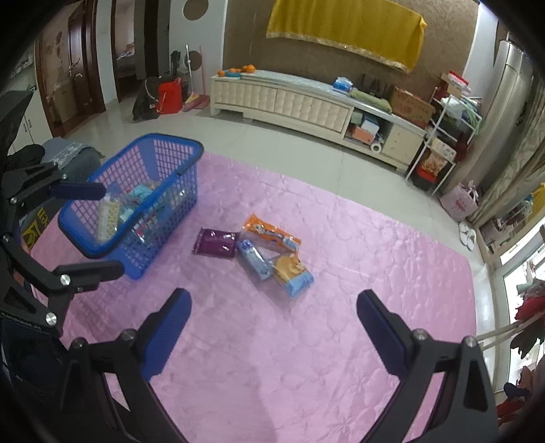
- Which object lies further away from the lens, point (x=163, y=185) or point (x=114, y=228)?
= point (x=114, y=228)
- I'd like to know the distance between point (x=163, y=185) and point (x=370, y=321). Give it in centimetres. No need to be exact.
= 28
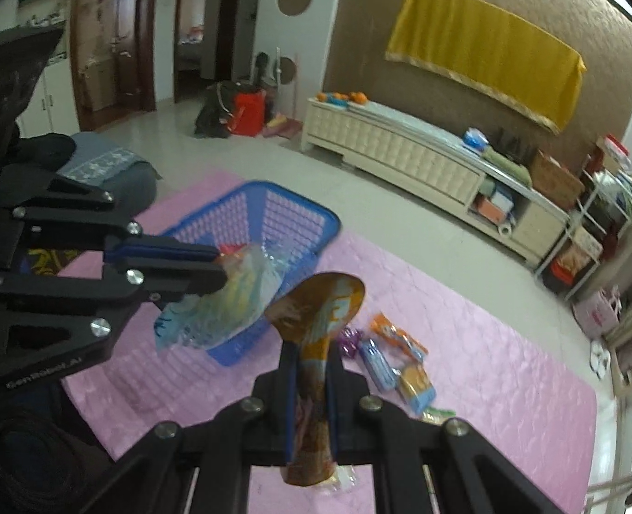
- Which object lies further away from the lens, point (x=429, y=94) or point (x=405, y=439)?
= point (x=429, y=94)
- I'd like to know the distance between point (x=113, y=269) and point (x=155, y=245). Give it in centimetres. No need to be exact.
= 2
